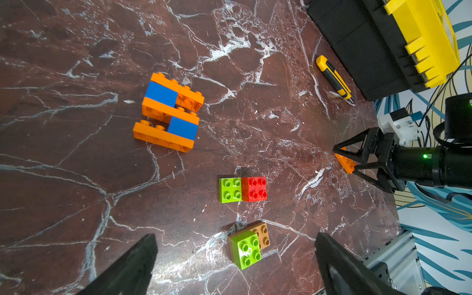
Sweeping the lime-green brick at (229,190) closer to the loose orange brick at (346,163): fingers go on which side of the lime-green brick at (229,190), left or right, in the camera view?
left
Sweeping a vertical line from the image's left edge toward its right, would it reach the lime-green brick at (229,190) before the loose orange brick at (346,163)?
yes
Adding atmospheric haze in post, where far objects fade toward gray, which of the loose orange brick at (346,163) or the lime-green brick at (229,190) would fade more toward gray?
the loose orange brick
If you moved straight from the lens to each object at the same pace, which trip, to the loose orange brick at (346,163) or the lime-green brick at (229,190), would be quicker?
the lime-green brick
